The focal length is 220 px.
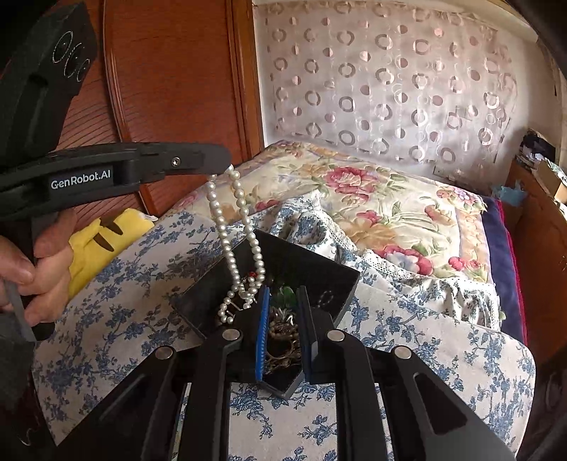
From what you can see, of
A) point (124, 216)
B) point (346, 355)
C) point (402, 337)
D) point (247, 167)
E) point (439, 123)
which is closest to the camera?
point (346, 355)

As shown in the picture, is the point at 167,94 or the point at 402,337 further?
the point at 167,94

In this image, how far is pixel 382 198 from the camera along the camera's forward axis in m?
0.894

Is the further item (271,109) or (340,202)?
(271,109)

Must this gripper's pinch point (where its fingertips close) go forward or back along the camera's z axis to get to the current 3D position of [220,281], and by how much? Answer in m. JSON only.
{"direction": "forward", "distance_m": 0.094}

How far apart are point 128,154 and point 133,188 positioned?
0.014 metres

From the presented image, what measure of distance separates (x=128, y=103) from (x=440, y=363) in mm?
1076

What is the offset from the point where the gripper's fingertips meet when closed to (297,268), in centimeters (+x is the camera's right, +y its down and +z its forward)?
(1.4, -0.5, 10.1)

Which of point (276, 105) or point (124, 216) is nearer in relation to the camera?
point (124, 216)

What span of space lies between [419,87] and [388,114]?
0.388 meters

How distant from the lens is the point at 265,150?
1268 millimetres

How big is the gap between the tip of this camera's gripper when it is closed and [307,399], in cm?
11.2

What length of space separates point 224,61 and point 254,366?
1298 mm

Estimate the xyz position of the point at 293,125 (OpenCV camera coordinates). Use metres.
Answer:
(0.106, -1.133, 1.965)

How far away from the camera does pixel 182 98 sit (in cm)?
77.0

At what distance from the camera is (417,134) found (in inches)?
55.60

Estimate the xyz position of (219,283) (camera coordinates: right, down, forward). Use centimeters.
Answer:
(-6.7, 4.7, 22.3)

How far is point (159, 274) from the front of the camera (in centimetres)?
28.0

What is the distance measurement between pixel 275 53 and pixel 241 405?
2338mm

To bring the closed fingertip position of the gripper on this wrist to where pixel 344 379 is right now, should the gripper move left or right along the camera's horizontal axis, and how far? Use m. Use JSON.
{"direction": "right", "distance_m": 0.018}

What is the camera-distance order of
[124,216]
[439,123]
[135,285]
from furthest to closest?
[439,123]
[124,216]
[135,285]

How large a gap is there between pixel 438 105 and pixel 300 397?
1.977 meters

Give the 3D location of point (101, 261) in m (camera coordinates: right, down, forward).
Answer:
(-0.521, 0.065, 0.464)

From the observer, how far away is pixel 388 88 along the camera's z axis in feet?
4.260

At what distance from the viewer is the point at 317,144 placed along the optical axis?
197.3 cm

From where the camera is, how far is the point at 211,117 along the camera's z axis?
37.91 inches

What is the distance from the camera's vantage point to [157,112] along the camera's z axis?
2.284ft
